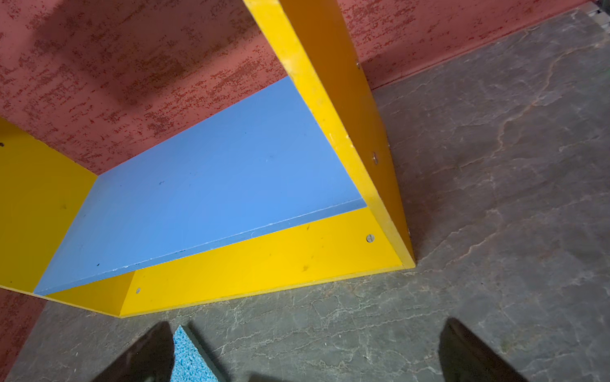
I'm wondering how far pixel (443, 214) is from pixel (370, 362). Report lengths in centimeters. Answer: About 17 centimeters
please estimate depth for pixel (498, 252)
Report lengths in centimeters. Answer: About 27 centimeters
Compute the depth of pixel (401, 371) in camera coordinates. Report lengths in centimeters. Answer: About 26 centimeters
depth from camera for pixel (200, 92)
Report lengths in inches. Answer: About 21 inches
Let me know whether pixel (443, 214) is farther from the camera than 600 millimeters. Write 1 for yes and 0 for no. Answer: 0
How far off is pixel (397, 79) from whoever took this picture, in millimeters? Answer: About 479 millimeters
